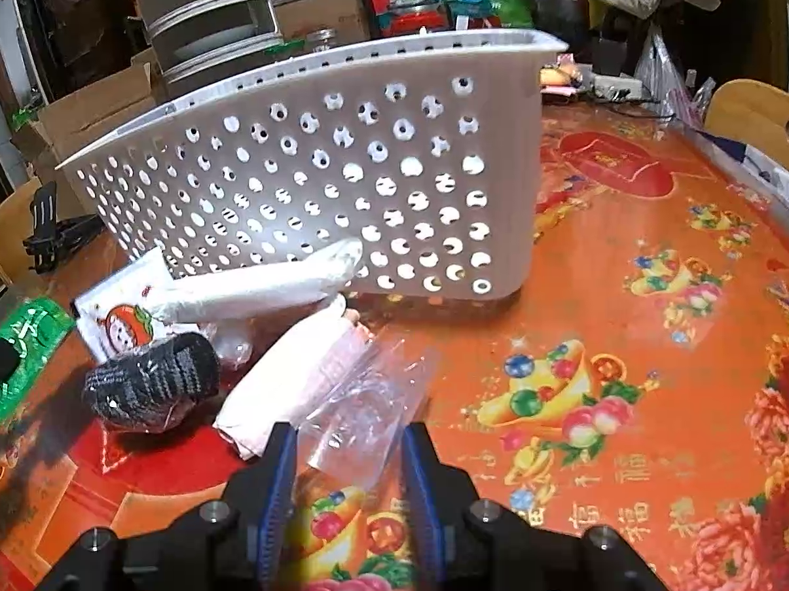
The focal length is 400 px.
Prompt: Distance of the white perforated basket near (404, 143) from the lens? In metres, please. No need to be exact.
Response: roughly 0.13 m

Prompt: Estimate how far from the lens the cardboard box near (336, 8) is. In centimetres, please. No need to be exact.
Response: roughly 78 cm

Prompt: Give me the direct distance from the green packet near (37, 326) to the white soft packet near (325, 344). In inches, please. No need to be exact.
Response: roughly 6 in

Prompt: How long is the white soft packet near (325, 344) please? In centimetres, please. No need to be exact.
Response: roughly 7 cm

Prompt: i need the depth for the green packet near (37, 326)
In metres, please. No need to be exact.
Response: roughly 0.17 m

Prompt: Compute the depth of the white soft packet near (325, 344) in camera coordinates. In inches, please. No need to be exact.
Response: roughly 6 in

